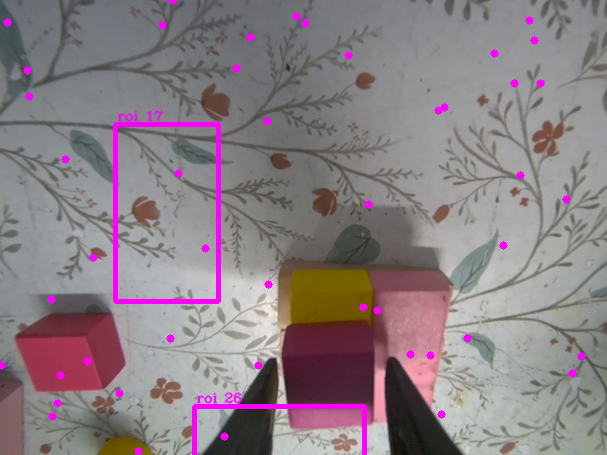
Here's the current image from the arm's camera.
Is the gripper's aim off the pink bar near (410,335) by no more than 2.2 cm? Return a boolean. False
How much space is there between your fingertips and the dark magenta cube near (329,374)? 1.3 cm
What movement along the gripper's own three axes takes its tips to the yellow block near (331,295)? 0.1 cm to the right, 2.6 cm up and 1.1 cm forward
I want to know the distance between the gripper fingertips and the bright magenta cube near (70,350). 11.4 cm
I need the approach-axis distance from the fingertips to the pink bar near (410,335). 0.9 cm
